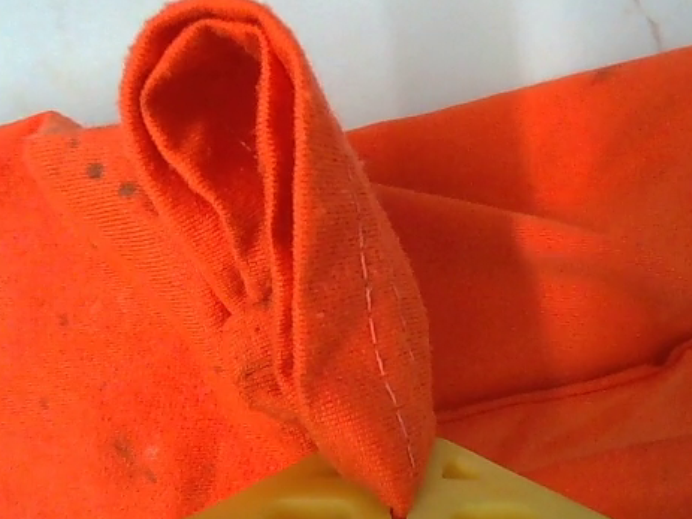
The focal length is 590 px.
Prompt: The spot at (362, 401) is how far from the camera? Tell me briefly.
Response: Around 7.2 cm.

Prompt: The spot at (652, 50) is how far from the camera? Tell me briefly.
Response: Around 16.0 cm.

Prompt: The spot at (638, 18) is how far from the camera? Tell me briefly.
Response: Around 15.9 cm.

Prompt: The spot at (601, 350) is how far from the camera? Tell me briefly.
Response: Around 14.9 cm.

Prompt: The spot at (655, 317) is how far from the camera? Tell me briefly.
Response: Around 15.0 cm.

Prompt: The spot at (85, 266) is how far from the camera? Tell me briefly.
Response: Around 13.3 cm.

Prompt: So how far away from us is the spot at (516, 105) in this picture? Tell me briefly.
Response: Somewhere near 15.0 cm.

